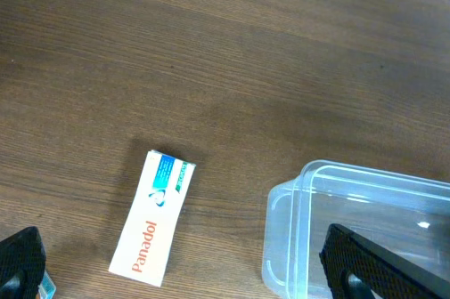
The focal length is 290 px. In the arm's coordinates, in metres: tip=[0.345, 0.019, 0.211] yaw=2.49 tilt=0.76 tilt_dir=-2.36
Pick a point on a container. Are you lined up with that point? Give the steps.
Container: at (405, 210)
Spot straight below the gripper: (159, 231)
Error right in the image: about 0.302 m
Error up in the image: about 0.025 m
Image right, in the arm's axes = (cos(yaw), sin(yaw)) = (cos(2.49), sin(2.49)) = (-0.795, 0.606)
Image up, in the arm's axes = (-sin(yaw), cos(yaw)) = (-0.606, -0.795)
Move = error right * image right + error up * image up = 0.302 * (-0.795, 0.606) + 0.025 * (-0.606, -0.795) = (-0.255, 0.163) m
New position = tip + move = (0.345, 0.019) + (-0.255, 0.163) = (0.090, 0.182) m
Distance to move = sqrt((-0.255)^2 + 0.163^2) = 0.303 m
Lined up (within 0.02 m)? 0.303 >= 0.02, so no
